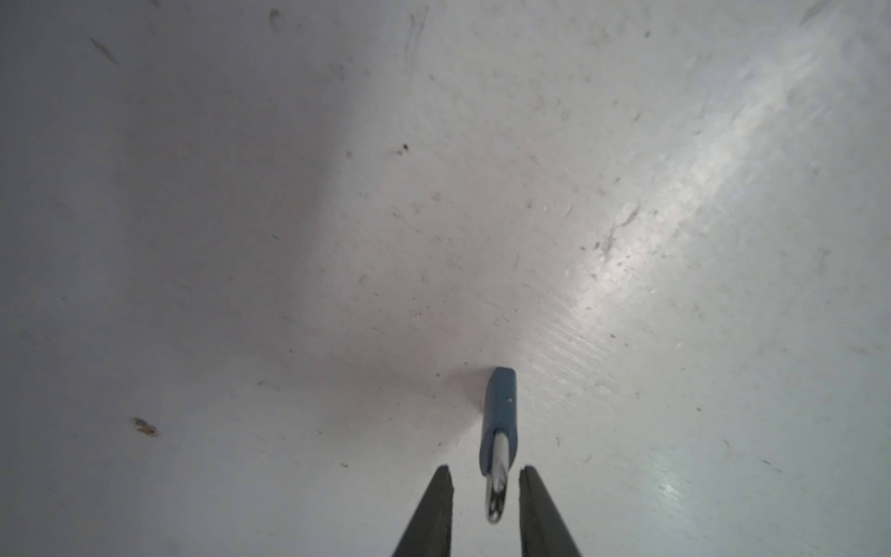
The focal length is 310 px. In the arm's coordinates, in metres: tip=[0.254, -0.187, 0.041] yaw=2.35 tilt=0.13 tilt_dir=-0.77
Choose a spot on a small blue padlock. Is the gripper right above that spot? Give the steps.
Small blue padlock: at (499, 410)
Going straight down, the gripper lands at: (487, 409)
Error right in the picture ≈ 0.005 m
Error up in the picture ≈ 0.016 m
Picture right, in the arm's axes = (cos(yaw), sin(yaw)) = (cos(2.35), sin(2.35)) = (-0.703, 0.711)
Picture up, in the arm's axes = (-sin(yaw), cos(yaw)) = (-0.711, -0.703)
Move = error right × picture right + error up × picture up = 0.005 × (-0.703, 0.711) + 0.016 × (-0.711, -0.703) = (-0.015, -0.008) m
New position = tip + move = (0.254, -0.187) + (-0.015, -0.008) = (0.239, -0.195) m
Length of the move = √((-0.015)² + (-0.008)²) = 0.017 m
Lined up (within 0.02 m)? 0.017 < 0.02, so yes
